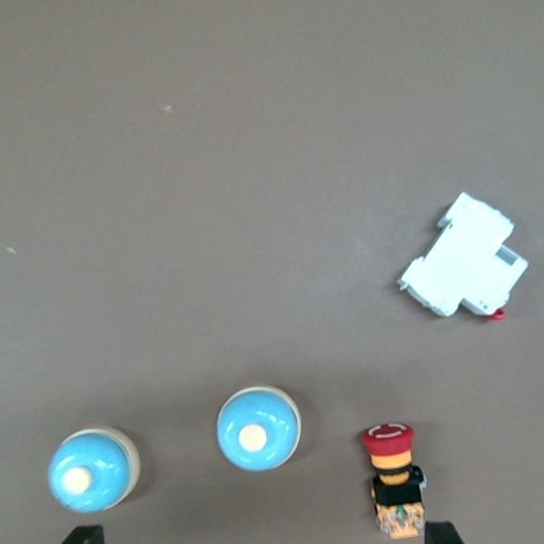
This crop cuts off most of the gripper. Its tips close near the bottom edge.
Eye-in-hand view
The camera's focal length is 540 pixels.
Q: Relative to my gripper, is the white breaker on the left or the right? Use a full sentence.
A: For alignment with the white breaker, the direction of travel is right.
Q: How far ahead along the tool axis is the white breaker from the TCP? Use a full sentence.
A: Looking down the gripper's axis, the fingertips are behind the white breaker by 22.2 centimetres.
